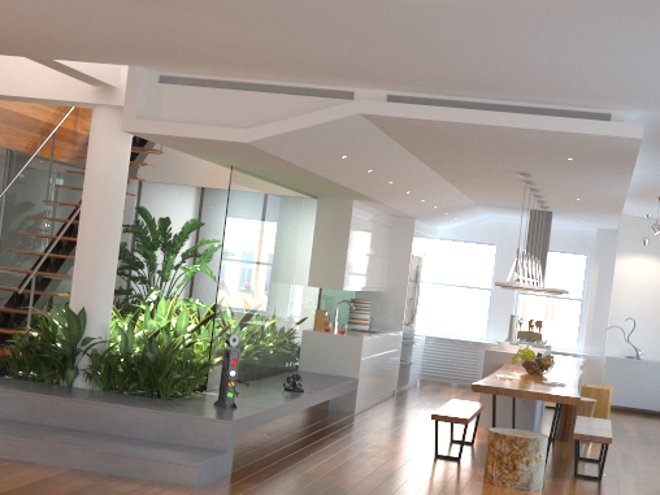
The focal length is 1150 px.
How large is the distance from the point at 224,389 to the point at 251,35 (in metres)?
3.40

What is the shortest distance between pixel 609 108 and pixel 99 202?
4064 mm

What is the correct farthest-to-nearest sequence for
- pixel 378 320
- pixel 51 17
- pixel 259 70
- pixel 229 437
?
pixel 378 320, pixel 229 437, pixel 259 70, pixel 51 17

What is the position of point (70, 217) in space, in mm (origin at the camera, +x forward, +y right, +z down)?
(11248, -2487, -286)

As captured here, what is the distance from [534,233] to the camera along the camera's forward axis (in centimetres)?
1435

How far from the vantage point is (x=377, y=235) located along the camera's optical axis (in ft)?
45.6

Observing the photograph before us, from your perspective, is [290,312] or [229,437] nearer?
[229,437]

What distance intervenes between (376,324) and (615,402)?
362 cm

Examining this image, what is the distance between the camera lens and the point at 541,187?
11.2 metres

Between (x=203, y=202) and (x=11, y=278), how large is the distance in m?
2.88

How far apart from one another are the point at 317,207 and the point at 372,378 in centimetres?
210

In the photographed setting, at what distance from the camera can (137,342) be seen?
30.5 feet

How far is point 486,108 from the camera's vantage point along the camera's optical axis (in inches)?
293

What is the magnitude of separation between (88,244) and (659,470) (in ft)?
18.0

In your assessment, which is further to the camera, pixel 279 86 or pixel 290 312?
pixel 290 312

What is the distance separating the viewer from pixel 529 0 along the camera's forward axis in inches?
174

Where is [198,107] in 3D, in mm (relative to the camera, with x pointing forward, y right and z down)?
(7847, -886, -946)

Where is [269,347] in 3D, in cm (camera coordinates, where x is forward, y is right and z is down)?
(1132, -59, 98)

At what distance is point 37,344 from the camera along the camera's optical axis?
927 cm

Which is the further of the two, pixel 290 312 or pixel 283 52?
pixel 290 312

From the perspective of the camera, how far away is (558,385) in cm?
1001

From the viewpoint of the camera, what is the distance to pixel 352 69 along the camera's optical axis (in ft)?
22.7

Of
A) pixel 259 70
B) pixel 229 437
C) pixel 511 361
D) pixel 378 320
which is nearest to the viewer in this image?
pixel 259 70
